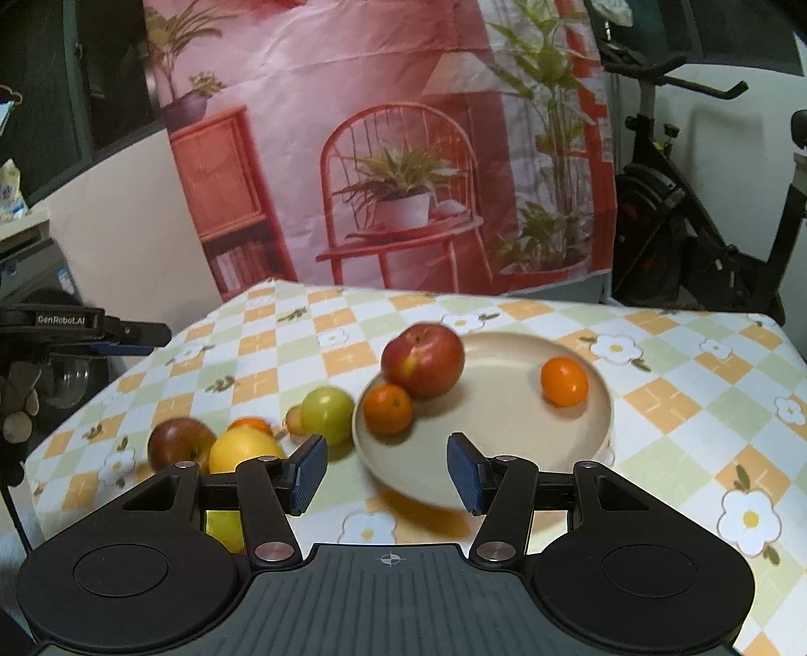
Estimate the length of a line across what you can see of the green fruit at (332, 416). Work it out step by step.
Physical span ≈ 4.1 cm
Edges: (300, 413), (352, 418)
Apparent span = sqrt((352 - 300)^2 + (418 - 413)^2) = 52 px
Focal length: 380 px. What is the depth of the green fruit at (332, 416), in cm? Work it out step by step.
Distance from the camera = focal length * physical span / apparent span = 380 * 4.1 / 52 = 30.0 cm
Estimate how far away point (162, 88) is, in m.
0.614
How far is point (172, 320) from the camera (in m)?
1.199
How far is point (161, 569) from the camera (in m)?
0.045
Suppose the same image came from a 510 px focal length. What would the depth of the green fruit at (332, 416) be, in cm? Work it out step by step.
Distance from the camera = focal length * physical span / apparent span = 510 * 4.1 / 52 = 40.2 cm
